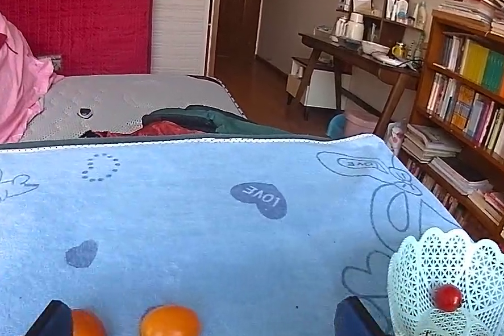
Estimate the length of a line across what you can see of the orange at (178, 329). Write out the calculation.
True span ≈ 4.4 cm
Endpoints: (140, 320), (200, 335)
Span in the image = √((200 - 140)² + (335 - 320)²) = 62 px
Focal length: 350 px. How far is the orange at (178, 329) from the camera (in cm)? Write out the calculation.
Distance = focal length × true span / span in the image = 350 × 4.4 / 62 = 24.8 cm
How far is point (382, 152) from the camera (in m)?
0.552
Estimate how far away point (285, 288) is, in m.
0.303
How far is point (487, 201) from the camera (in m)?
1.179
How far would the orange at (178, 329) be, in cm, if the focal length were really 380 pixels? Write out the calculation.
Distance = focal length × true span / span in the image = 380 × 4.4 / 62 = 27.0 cm
